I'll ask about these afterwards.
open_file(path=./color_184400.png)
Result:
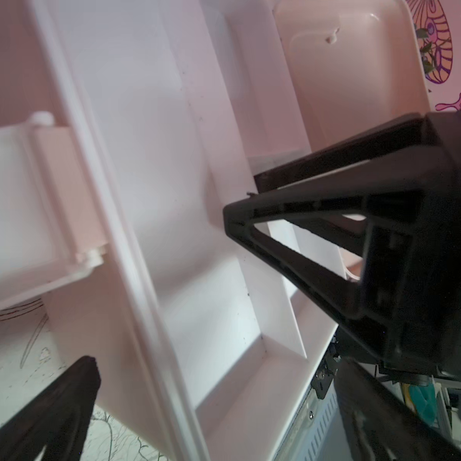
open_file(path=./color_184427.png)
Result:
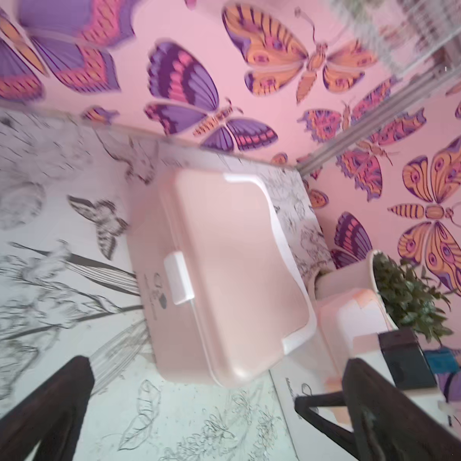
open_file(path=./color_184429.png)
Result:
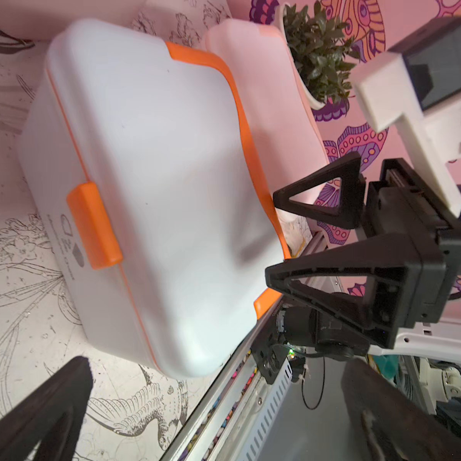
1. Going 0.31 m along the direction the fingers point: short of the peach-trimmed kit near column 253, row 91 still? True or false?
False.
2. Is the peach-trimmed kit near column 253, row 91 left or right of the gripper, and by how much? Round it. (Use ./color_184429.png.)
The lateral move that lines the hand up with the peach-trimmed kit near column 253, row 91 is 0.04 m to the right.
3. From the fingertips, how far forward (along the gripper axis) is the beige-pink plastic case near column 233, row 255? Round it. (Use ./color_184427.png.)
The remaining forward travel before the fingers are even with the beige-pink plastic case near column 233, row 255 is 0.18 m.
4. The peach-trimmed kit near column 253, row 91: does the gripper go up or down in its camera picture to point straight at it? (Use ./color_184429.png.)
The gripper, to aim squarely at the peach-trimmed kit near column 253, row 91, must move in the image up.
